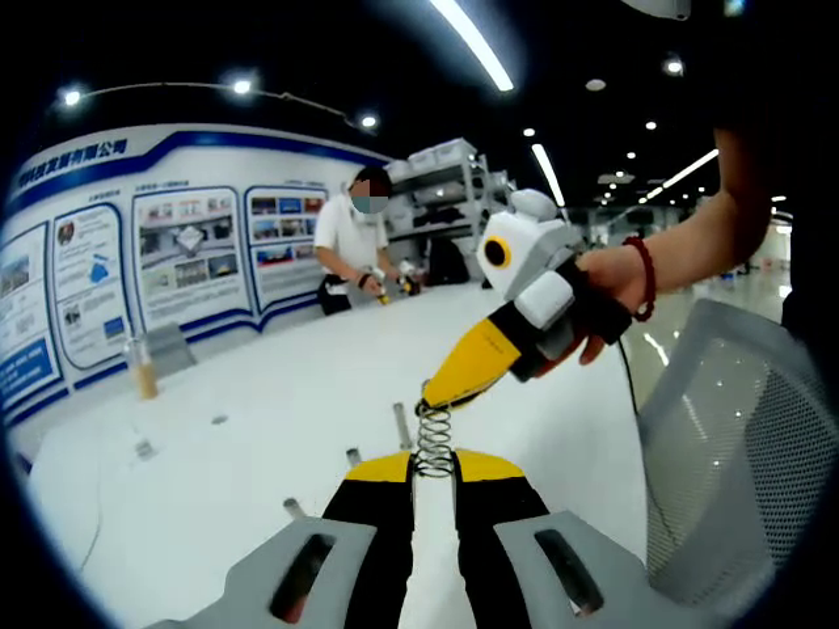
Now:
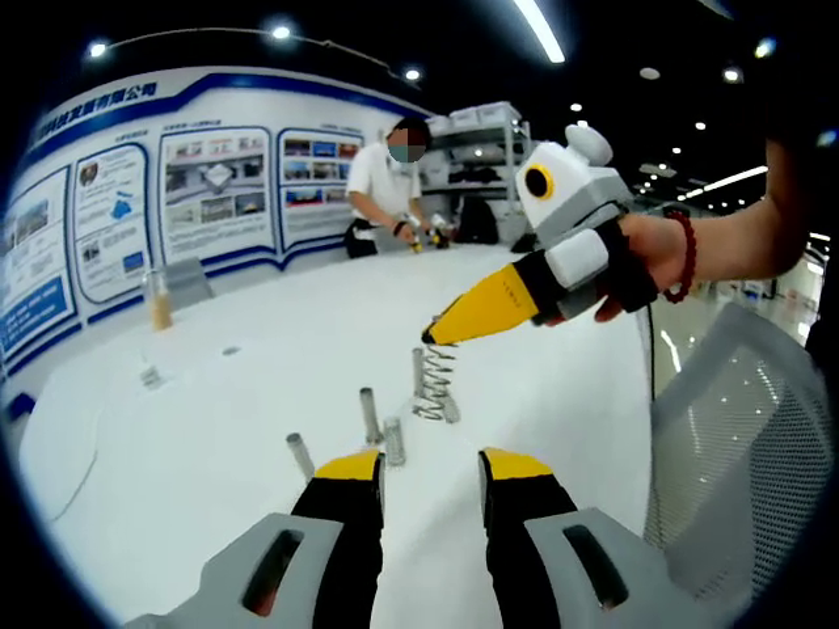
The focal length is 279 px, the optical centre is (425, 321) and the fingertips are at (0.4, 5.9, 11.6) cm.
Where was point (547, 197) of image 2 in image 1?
[505, 265]
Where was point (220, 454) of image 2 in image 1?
[221, 520]
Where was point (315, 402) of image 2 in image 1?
[305, 465]
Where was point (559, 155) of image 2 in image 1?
[510, 222]
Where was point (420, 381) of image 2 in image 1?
[414, 442]
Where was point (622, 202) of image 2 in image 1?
[573, 245]
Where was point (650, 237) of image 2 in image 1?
[609, 269]
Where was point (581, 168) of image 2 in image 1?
[531, 227]
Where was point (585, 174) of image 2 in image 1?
[536, 232]
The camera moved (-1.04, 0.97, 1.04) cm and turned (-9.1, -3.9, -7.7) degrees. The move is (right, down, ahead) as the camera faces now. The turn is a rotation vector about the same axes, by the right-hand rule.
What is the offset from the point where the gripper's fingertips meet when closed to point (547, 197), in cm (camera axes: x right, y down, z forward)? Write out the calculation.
In image 1: (505, 265)
Lens distortion: too large to triangulate
Depth by eye ≈ 16.9 cm
Right of the camera ≈ 8.5 cm
Down from the camera ≈ -8.7 cm
Offset = (right, down, depth) − fingertips = (8.5, -8.7, 16.9) − (0.4, 5.9, 11.6) = (8.1, -14.6, 5.3) cm
Would closing now pinch that exact spot? no
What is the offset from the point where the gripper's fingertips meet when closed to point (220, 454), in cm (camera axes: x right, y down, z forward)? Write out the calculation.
In image 1: (221, 520)
Lens distortion: too large to triangulate
Depth by eye ≈ 20.0 cm
Right of the camera ≈ -20.7 cm
Down from the camera ≈ 13.4 cm
Offset = (right, down, depth) − fingertips = (-20.7, 13.4, 20.0) − (0.4, 5.9, 11.6) = (-21.1, 7.5, 8.4) cm
Would closing now pinch that exact spot? no
